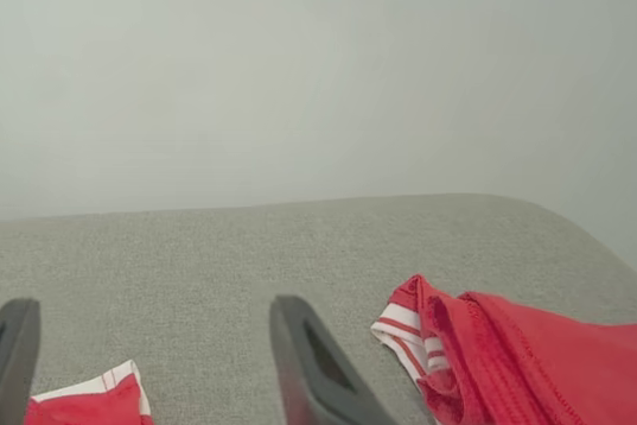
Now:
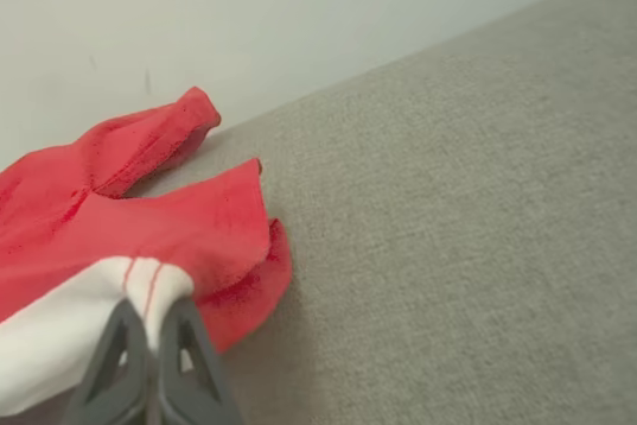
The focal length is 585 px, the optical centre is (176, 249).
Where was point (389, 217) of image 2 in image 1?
[173, 309]
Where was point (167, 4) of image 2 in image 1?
[72, 112]
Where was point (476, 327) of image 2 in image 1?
[196, 372]
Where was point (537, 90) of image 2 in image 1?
[268, 263]
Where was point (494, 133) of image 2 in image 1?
[239, 279]
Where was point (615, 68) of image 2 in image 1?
[306, 263]
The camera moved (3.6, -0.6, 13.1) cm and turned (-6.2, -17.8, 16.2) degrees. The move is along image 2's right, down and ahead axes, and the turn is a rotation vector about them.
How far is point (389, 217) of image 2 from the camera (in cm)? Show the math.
Same point in image 1: (173, 309)
Lens distortion: small
Corrected for the turn = (173, 309) rotated by (6.2, 17.8, -16.2) degrees = (367, 219)
Shift in x = 367 - 389 = -22 px
Pixels from centre = 367 - 176 = 191 px
Depth = (focal length * move right - pixels from centre * move ahead) / shift = (585 * 3.6 - 191 * 13.1) / (-22) = (2106 - 2502.1) / (-22) = -396.1 / (-22) = 18.0 cm
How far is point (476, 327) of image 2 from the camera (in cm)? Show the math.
Same point in image 1: (196, 372)
Lens distortion: small
Corrected for the turn = (196, 372) rotated by (6.2, 17.8, -16.2) degrees = (409, 276)
Shift in x = 409 - 476 = -67 px
Pixels from centre = 409 - 176 = 233 px
Depth = (focal length * move right - pixels from centre * move ahead) / shift = (585 * 3.6 - 233 * 13.1) / (-67) = (2106 - 3052.3) / (-67) = -946.3 / (-67) = 14.1 cm
